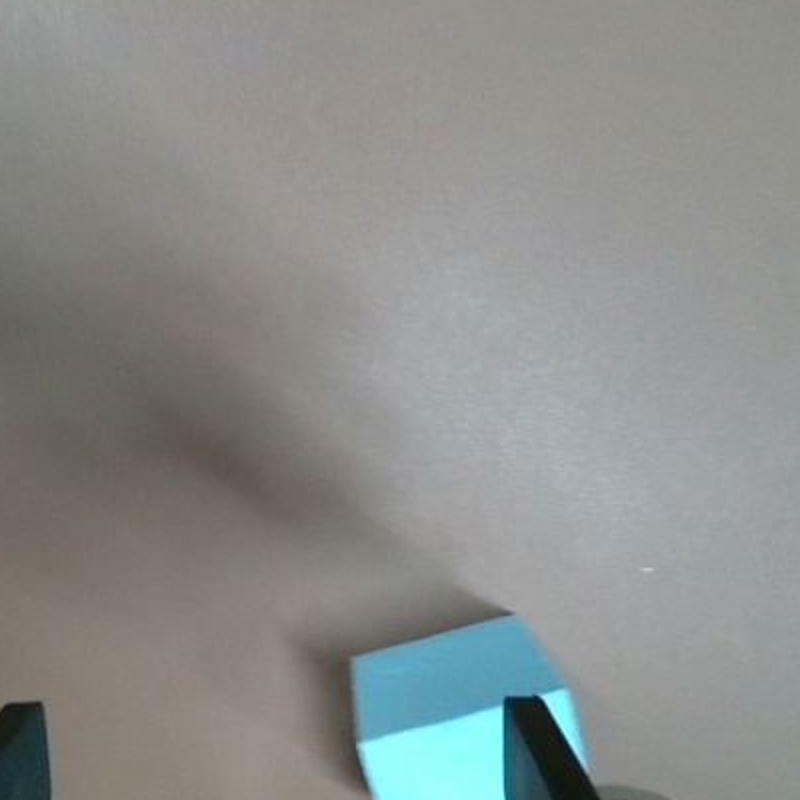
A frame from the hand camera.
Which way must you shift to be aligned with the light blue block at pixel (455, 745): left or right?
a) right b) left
a
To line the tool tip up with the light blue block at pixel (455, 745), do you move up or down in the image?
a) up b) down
b
